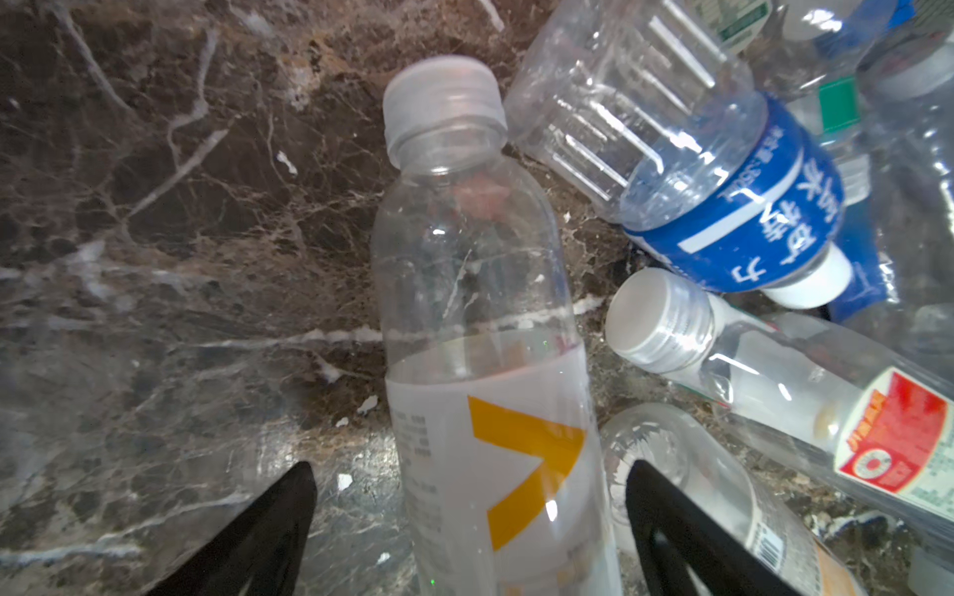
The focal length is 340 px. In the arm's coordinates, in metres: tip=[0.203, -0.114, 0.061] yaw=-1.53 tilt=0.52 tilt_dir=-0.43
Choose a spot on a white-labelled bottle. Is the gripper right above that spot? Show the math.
White-labelled bottle: pixel (488, 383)
Going straight down, the gripper lands at: (464, 481)
Offset right in the picture ≈ 0.002 m
Offset up in the picture ≈ 0.029 m
Picture right, in the arm's axes = (cos(yaw), sin(yaw)) = (cos(-1.53), sin(-1.53)) = (0.041, -0.999)
Picture up, in the arm's axes = (-sin(yaw), cos(yaw)) = (0.999, 0.041)
Move = offset right × picture right + offset up × picture up = 0.002 × (0.041, -0.999) + 0.029 × (0.999, 0.041) = (0.029, -0.001) m
New position = tip + move = (0.203, -0.114) + (0.029, -0.001) = (0.232, -0.115) m
Length of the move = √(0.029² + (-0.001)²) = 0.029 m
Lined up (within 0.02 m)? 0.029 ≥ 0.02, so no
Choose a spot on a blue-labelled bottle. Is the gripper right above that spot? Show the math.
Blue-labelled bottle: pixel (634, 104)
Going straight down, the gripper lands at: (464, 481)
Offset right in the picture ≈ 0.052 m
Offset up in the picture ≈ 0.104 m
Picture right, in the arm's axes = (cos(yaw), sin(yaw)) = (cos(-1.53), sin(-1.53)) = (0.041, -0.999)
Picture up, in the arm's axes = (-sin(yaw), cos(yaw)) = (0.999, 0.041)
Move = offset right × picture right + offset up × picture up = 0.052 × (0.041, -0.999) + 0.104 × (0.999, 0.041) = (0.106, -0.048) m
New position = tip + move = (0.203, -0.114) + (0.106, -0.048) = (0.309, -0.162) m
Length of the move = √(0.106² + (-0.048)²) = 0.116 m
Lined up (within 0.02 m)? 0.116 ≥ 0.02, so no
